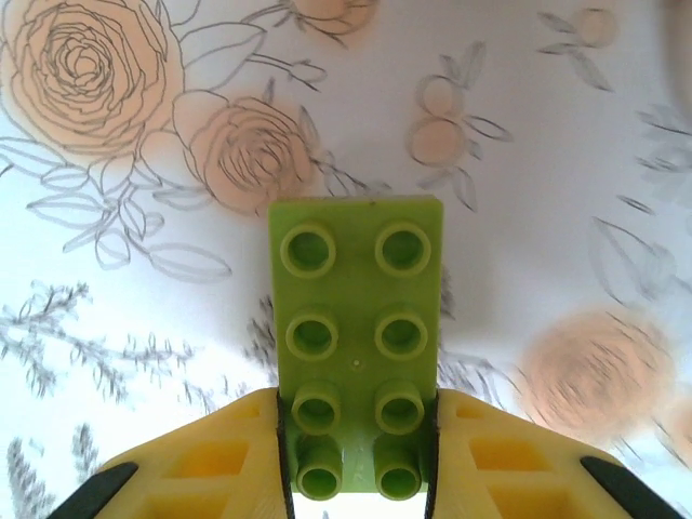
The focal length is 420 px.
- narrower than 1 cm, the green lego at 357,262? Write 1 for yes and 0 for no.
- 0
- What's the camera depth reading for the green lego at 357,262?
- Roughly 7.7 cm.
